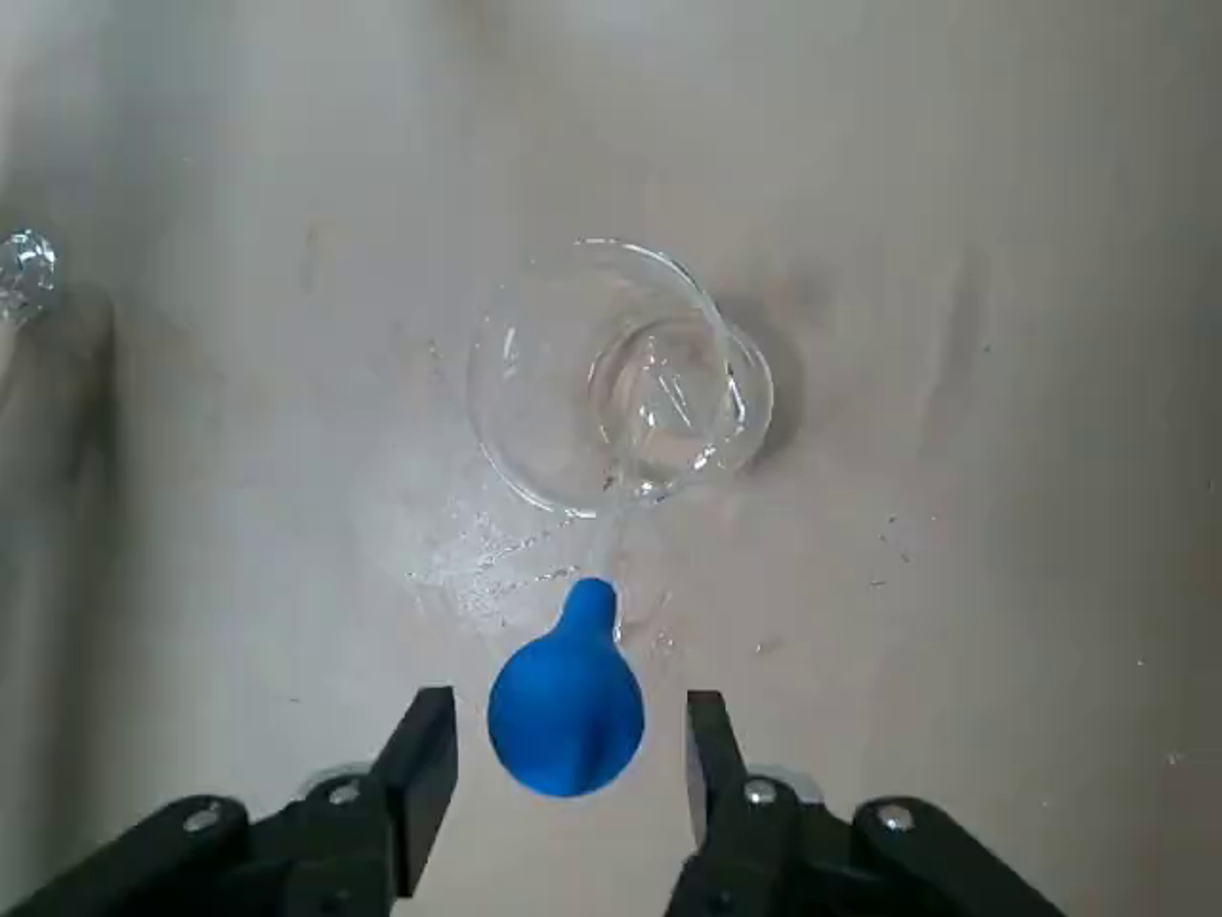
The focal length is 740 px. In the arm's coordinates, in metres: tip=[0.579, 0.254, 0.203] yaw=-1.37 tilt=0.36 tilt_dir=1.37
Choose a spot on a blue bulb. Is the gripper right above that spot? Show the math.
Blue bulb: at (566, 711)
Where the gripper would land: (573, 720)
Offset right in the picture ~ 0.002 m
Offset up in the picture ~ 0.005 m
Picture right, in the arm's axes = (cos(yaw), sin(yaw)) = (cos(-1.37), sin(-1.37)) = (0.199, -0.980)
Picture up, in the arm's axes = (-sin(yaw), cos(yaw)) = (0.980, 0.199)
Move = offset right * picture right + offset up * picture up = 0.002 * (0.199, -0.980) + 0.005 * (0.980, 0.199) = (0.005, -0.001) m
Target = tip + move = (0.579, 0.254) + (0.005, -0.001) = (0.584, 0.253) m
Distance to move = sqrt(0.005**2 + (-0.001)**2) = 0.005 m
Lined up (within 0.02 m)? 0.005 < 0.02, so yes
